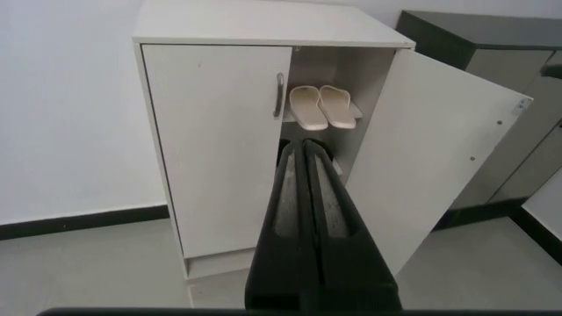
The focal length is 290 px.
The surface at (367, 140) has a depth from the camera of 822 mm.
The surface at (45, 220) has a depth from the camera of 1077 mm.
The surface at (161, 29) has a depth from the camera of 507 mm.
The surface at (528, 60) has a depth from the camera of 792 mm.
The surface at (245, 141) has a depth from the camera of 687 mm.
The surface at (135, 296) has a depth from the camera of 1003 mm.
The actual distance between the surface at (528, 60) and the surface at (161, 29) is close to 952 mm.
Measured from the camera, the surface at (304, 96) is 812 mm away.
